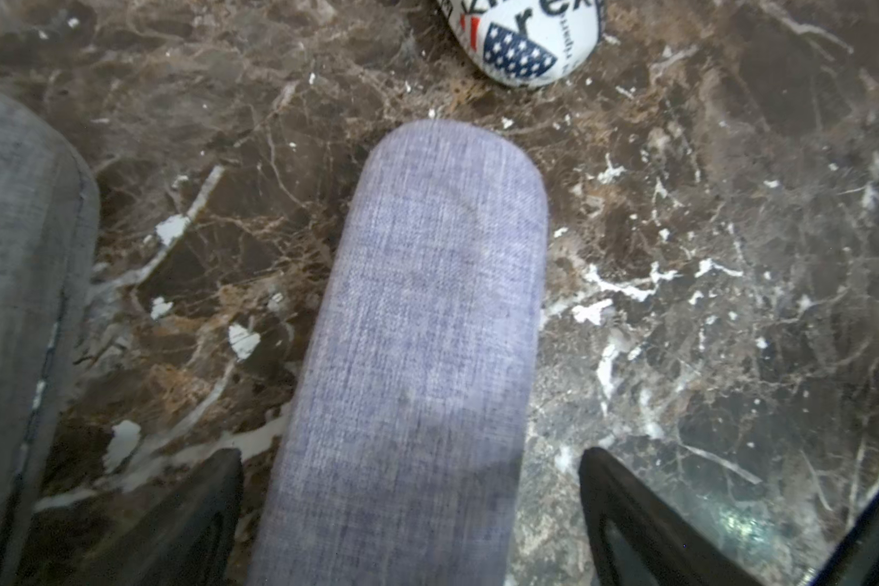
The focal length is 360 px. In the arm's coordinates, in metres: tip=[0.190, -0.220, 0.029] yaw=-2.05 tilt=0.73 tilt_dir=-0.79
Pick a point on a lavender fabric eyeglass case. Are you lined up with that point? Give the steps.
Lavender fabric eyeglass case: at (427, 308)
Where the gripper would land if lowered vertically: (409, 468)
Gap right in the picture: about 0.001 m
Gap up in the picture: about 0.039 m
Picture right, in the arm's axes = (cos(yaw), sin(yaw)) = (cos(-2.05), sin(-2.05)) = (-0.461, -0.887)
Picture up, in the arm's axes = (-sin(yaw), cos(yaw)) = (0.887, -0.461)
Move = gap right * picture right + gap up * picture up = 0.001 * (-0.461, -0.887) + 0.039 * (0.887, -0.461) = (0.034, -0.019) m
Goal = tip + move = (0.190, -0.220) + (0.034, -0.019) = (0.224, -0.239) m
Distance to move = sqrt(0.034^2 + (-0.019)^2) = 0.039 m
Lined up (within 0.02 m)? 0.039 >= 0.02, so no
